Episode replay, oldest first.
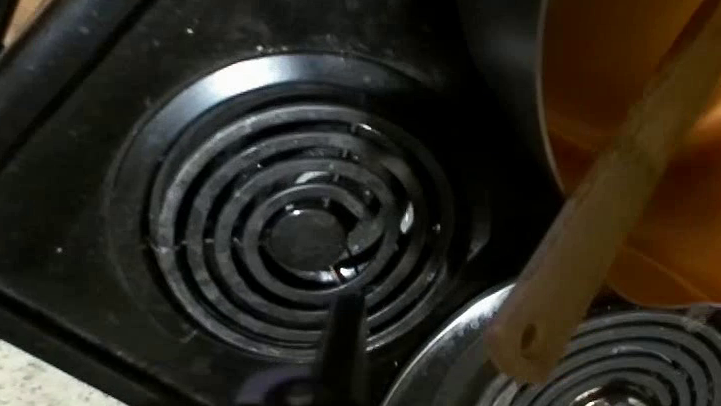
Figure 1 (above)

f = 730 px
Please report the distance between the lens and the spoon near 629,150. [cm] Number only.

21.7

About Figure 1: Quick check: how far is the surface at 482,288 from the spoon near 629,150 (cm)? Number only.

19.3

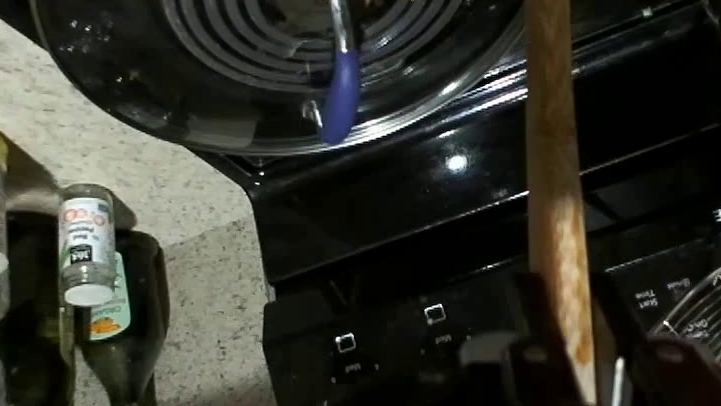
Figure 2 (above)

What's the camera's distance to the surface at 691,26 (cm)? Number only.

53.6

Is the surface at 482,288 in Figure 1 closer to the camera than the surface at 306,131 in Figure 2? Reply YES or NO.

YES

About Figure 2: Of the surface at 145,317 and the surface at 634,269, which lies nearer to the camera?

surface at 634,269

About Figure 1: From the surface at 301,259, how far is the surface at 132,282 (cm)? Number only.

8.2

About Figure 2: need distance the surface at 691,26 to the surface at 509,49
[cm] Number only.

13.8

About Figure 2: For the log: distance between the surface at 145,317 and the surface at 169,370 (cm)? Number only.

6.1

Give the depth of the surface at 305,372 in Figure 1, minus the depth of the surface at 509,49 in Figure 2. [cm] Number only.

-13.4

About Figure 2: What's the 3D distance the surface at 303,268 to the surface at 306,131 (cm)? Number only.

11.8

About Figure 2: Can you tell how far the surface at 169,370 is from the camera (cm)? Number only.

76.2

